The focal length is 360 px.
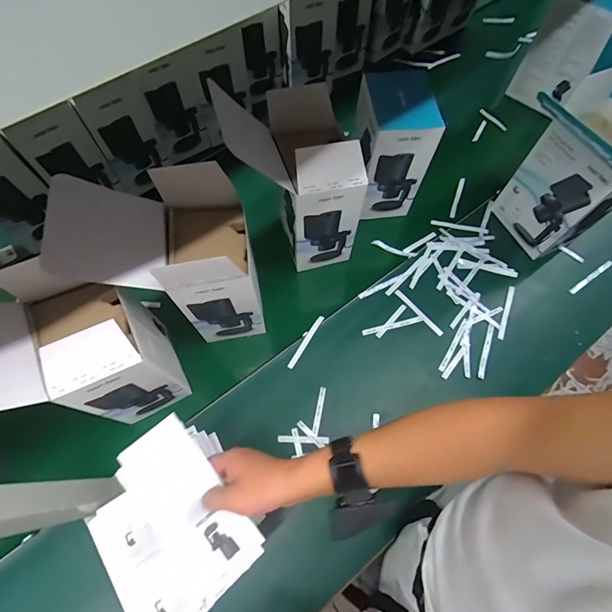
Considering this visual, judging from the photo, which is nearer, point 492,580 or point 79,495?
point 492,580

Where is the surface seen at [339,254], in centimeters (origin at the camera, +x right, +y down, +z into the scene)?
(6.6, -10.2, 72.9)

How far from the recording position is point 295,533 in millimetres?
554

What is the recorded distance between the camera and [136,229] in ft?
1.877

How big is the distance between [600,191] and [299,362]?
562mm

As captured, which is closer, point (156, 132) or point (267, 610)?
point (267, 610)

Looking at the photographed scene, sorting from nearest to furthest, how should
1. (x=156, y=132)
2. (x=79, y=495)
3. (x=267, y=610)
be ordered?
1. (x=79, y=495)
2. (x=267, y=610)
3. (x=156, y=132)

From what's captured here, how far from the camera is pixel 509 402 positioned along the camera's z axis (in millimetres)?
362

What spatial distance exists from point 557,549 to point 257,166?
488 millimetres

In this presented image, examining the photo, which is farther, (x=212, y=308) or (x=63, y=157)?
(x=63, y=157)

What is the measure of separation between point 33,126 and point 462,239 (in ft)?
2.673

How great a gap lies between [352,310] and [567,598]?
1.666ft

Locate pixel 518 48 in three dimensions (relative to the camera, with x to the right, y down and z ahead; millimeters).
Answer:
(600, -725, 1027)

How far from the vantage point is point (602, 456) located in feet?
1.028

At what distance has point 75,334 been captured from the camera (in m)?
0.462

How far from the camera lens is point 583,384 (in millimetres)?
1347

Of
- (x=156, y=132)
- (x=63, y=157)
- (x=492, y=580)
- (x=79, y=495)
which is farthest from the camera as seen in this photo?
(x=156, y=132)

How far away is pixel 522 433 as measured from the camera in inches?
13.77

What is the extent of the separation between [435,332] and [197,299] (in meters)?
0.441

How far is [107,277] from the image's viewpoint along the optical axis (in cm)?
57.1

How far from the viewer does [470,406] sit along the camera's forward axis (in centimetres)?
37.6

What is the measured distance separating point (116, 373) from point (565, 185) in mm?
751

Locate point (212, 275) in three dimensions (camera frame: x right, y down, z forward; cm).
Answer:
(-12.2, -4.0, 47.6)
